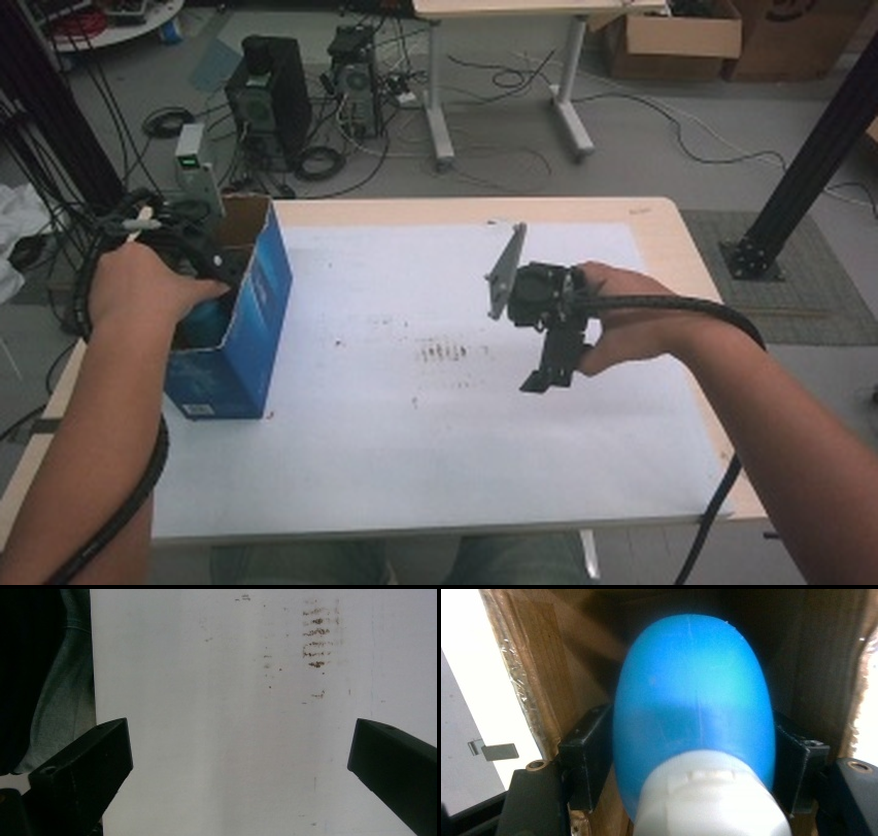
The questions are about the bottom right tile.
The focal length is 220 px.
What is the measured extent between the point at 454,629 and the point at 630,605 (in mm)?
192

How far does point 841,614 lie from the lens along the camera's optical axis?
7.1 cm

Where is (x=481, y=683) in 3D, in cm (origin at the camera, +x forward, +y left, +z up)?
(25.5, 20.5, 3.4)

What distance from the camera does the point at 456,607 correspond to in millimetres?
227

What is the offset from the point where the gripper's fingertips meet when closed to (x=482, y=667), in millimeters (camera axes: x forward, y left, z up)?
(134, 207, 59)

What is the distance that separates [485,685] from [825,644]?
0.32 m

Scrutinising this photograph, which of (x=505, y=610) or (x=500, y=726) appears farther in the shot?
(x=500, y=726)

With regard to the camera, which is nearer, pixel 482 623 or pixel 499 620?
pixel 499 620

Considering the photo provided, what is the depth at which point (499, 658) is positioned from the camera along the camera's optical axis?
0.798ft

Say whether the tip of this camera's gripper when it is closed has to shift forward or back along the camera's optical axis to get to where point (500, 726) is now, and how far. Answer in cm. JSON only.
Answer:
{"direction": "forward", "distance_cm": 16.1}

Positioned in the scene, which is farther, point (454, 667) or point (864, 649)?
point (454, 667)

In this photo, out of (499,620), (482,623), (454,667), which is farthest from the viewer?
(454,667)

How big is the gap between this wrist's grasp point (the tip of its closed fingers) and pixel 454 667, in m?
0.28

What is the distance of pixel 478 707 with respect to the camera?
10.51 inches

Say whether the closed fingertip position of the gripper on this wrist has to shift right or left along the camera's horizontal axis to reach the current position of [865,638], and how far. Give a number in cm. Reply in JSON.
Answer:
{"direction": "right", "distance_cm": 4.9}

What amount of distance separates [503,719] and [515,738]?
0.03m

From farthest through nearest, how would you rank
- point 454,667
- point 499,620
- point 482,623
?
point 454,667, point 482,623, point 499,620

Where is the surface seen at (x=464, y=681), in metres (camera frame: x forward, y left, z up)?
(0.256, 0.226, 0.035)

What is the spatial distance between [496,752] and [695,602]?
30.2cm

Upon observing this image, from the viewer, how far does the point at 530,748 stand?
0.932 ft

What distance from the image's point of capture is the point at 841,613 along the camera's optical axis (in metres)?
0.07

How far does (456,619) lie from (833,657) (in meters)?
0.32

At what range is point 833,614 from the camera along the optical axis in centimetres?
7.4

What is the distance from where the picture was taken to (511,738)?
28.0 centimetres

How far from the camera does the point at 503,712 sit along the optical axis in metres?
0.27

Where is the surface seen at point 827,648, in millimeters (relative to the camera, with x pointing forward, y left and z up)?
(79, -59, 23)

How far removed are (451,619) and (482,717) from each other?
11.0cm
